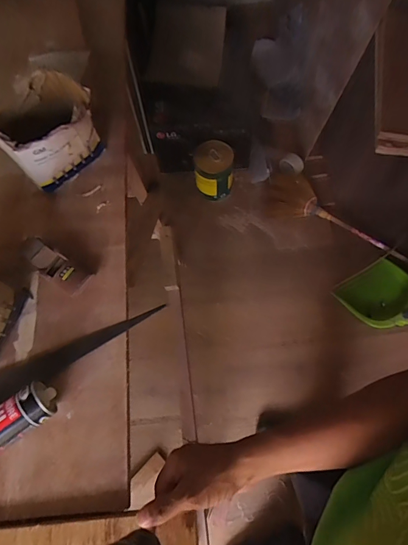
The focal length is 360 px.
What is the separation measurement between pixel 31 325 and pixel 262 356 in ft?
3.165

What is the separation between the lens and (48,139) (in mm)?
497

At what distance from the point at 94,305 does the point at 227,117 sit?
48.31 inches

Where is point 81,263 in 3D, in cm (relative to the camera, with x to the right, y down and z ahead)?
(-17.8, -1.3, 52.9)

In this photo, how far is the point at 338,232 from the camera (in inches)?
55.93

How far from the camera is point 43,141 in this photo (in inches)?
19.49

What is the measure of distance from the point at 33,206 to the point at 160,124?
0.921m

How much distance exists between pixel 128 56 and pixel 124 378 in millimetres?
1071

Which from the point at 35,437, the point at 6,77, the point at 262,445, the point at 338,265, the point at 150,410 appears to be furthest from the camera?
the point at 338,265

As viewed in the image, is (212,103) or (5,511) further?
(212,103)

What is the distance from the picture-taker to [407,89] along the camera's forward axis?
1.032 metres

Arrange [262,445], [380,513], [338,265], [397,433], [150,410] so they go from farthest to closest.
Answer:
[338,265] > [150,410] > [262,445] > [397,433] > [380,513]

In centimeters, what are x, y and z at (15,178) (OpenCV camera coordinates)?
(-30.7, -15.2, 59.1)

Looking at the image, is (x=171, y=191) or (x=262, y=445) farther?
(x=171, y=191)

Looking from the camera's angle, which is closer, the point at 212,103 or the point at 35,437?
the point at 35,437

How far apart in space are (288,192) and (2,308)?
3.964ft

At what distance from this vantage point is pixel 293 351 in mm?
1328

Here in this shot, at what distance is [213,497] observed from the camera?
384 millimetres

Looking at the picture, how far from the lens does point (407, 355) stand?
1.286 metres

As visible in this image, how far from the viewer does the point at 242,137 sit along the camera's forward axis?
4.625 ft

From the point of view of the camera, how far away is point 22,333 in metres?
0.507

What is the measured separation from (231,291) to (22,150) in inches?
38.95

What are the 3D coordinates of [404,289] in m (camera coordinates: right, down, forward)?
(0.739, 0.062, 1.337)
